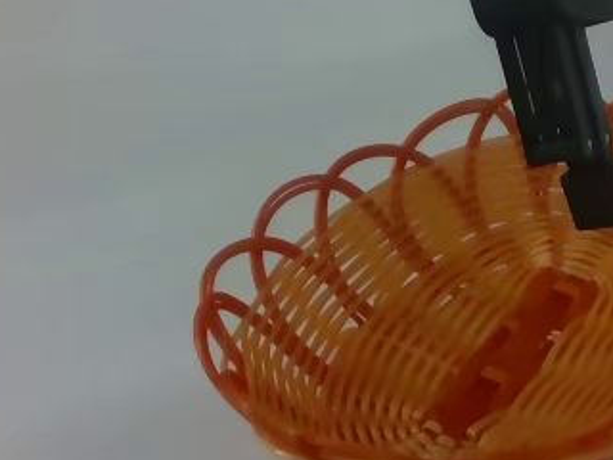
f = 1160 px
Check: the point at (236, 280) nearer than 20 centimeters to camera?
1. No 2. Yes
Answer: 1
